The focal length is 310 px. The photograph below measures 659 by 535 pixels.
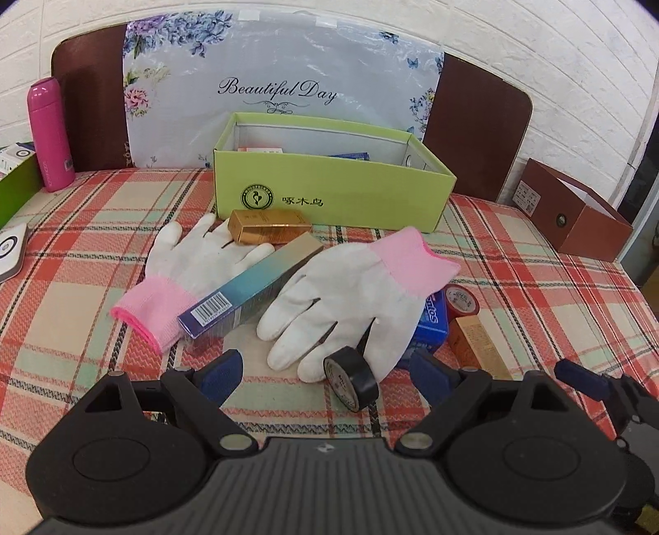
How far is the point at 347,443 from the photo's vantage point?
0.201ft

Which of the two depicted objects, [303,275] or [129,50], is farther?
[129,50]

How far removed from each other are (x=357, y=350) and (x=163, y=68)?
0.452 m

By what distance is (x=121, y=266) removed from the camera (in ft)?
0.865

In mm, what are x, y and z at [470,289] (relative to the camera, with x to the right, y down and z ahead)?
(172, 13, 334)

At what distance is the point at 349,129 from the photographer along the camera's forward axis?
42.4 cm

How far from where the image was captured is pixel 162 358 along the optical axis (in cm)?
21.2

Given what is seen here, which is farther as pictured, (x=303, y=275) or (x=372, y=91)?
(x=372, y=91)

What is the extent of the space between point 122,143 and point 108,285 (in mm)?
299

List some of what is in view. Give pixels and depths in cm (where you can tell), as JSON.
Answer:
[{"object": "long teal box", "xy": [251, 283], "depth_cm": 23.2}, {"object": "pink bottle", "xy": [48, 136]}, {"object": "open green box", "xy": [333, 193], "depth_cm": 33.1}, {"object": "black tape roll", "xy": [350, 382], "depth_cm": 19.3}, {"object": "floral board", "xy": [279, 82], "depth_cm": 37.1}, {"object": "gold box", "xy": [267, 226], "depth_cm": 29.4}]

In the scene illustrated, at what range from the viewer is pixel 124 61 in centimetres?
29.2

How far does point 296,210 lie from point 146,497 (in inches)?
12.78

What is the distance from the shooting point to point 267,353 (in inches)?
9.22

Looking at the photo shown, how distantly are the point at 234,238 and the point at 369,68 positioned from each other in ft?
1.039

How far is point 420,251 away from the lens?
241 mm

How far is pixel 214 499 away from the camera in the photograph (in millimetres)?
41

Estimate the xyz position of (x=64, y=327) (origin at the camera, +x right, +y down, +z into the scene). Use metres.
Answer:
(-0.236, 0.044, 0.200)

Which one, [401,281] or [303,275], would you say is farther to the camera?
[303,275]
